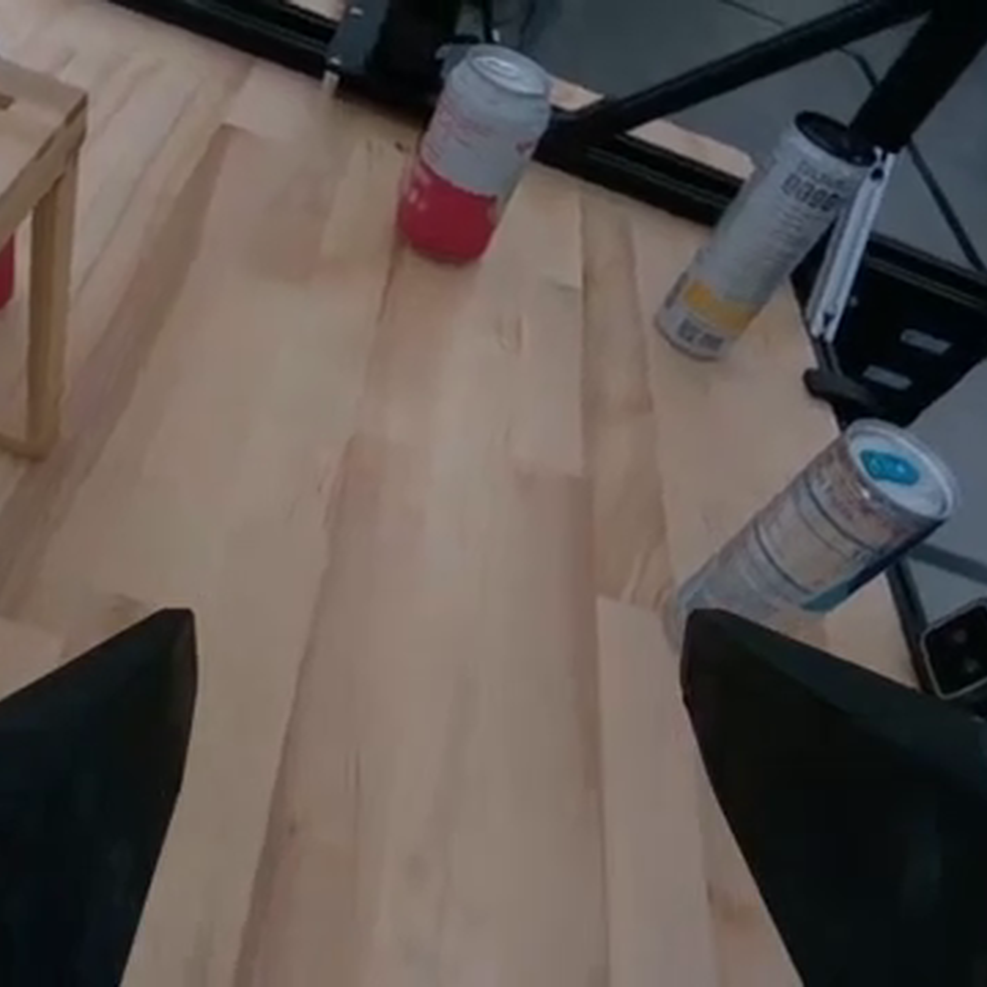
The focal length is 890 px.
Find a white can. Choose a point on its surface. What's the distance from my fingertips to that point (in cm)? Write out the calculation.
Where the fingertips would meet: at (452, 656), depth ≈ 11.0 cm
White can: at (867, 503), depth ≈ 34.9 cm
Forward = object depth - fingertip depth = 34.9 - 11.0 = 23.9 cm
Right of the fingertips ≈ 18.7 cm
Down from the fingertips ≈ -1.8 cm
Total distance = sqrt(forward^2 + right^2 + down^2) = sqrt(23.9^2 + 18.7^2 + (-1.8)^2) = 30.4 cm
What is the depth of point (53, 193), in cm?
29.6
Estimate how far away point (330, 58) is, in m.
0.698
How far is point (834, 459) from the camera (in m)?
0.364
